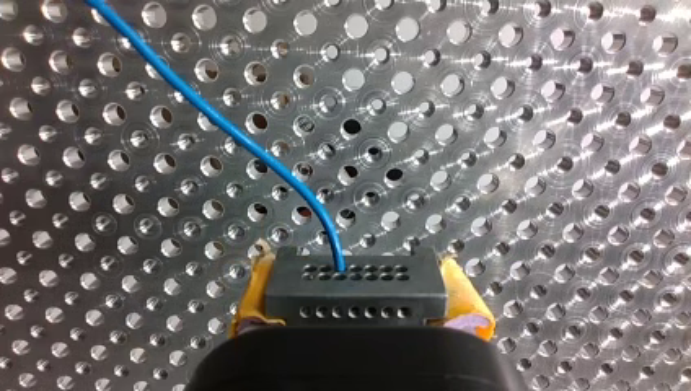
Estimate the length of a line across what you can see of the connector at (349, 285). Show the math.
Physical size ~ 4.2 cm
Endpoints: (268, 285), (444, 285)
Apparent size = 444 - 268 = 176 px
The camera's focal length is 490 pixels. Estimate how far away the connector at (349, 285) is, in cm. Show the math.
Distance = focal length * physical size / apparent size = 490 * 4.2 / 176 = 11.7 cm
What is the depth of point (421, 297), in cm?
11.3
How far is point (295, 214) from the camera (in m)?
0.221
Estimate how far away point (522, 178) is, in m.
0.211
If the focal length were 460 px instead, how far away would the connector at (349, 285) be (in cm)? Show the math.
Distance = focal length * physical size / apparent size = 460 * 4.2 / 176 = 11.0 cm
